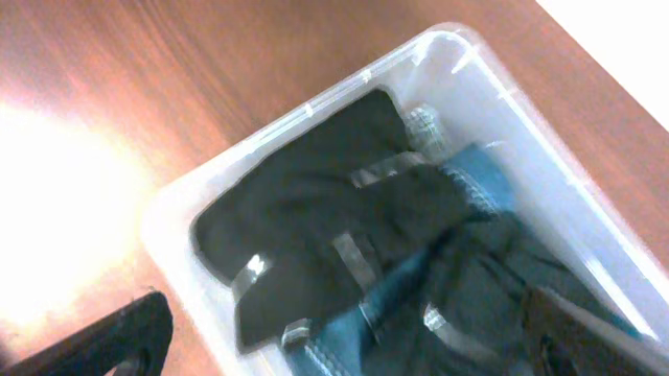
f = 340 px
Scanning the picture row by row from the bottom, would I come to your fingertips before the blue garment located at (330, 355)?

no

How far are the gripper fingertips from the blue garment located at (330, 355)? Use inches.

7.2

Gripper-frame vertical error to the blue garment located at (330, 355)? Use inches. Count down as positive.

5.9

